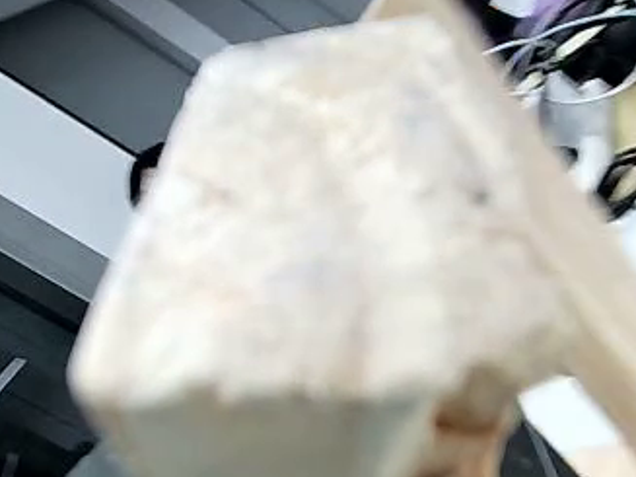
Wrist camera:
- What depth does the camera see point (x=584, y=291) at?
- ~15.0 cm
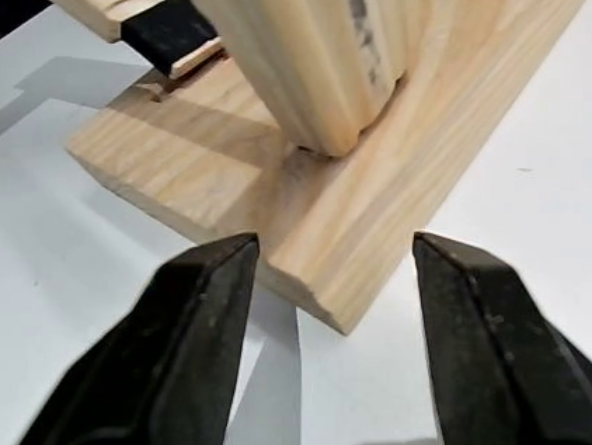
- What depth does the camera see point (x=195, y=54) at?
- ~17.5 cm
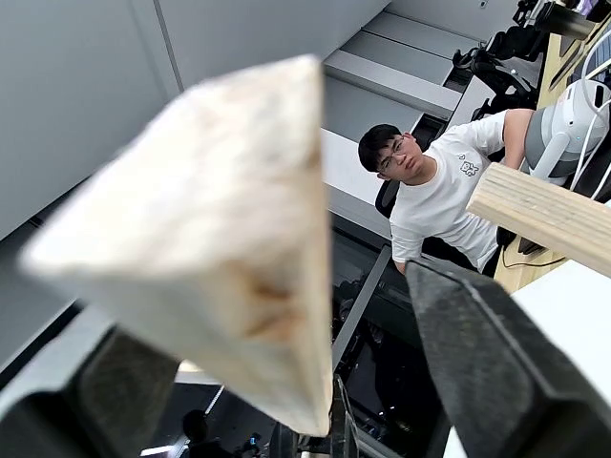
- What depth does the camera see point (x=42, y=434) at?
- ~4.8 cm
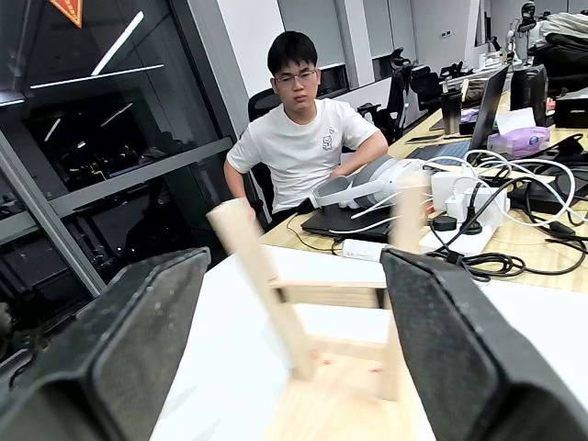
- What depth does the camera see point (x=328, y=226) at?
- ~60.9 cm
